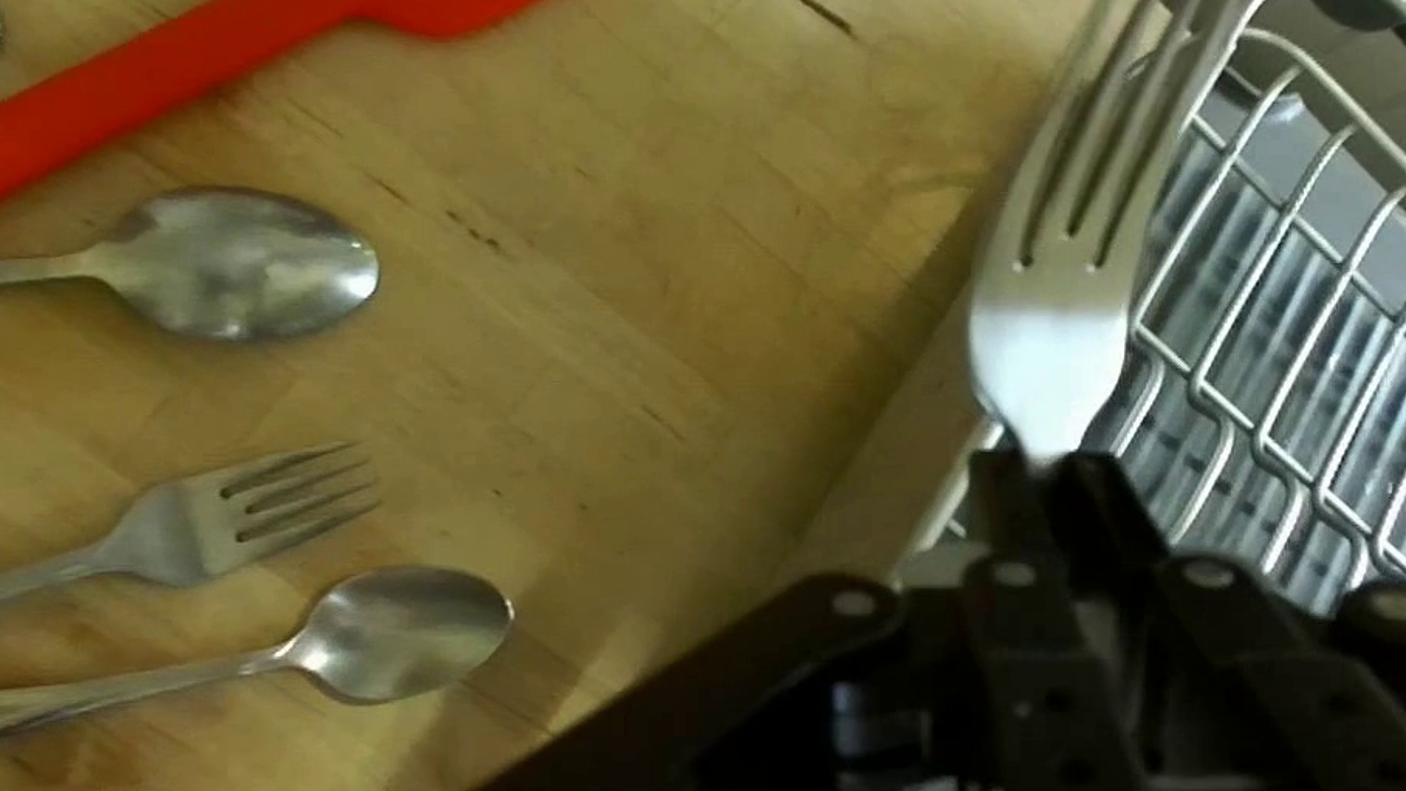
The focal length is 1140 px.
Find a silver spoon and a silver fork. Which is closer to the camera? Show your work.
Silver spoon: pixel (406, 629), depth: about 30.4 cm
Silver fork: pixel (1066, 237), depth: about 16.2 cm
Comparison: 16.2 < 30.4
Closer to the camera: silver fork
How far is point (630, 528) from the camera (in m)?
0.345
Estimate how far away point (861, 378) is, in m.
0.378
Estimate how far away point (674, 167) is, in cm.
36.0
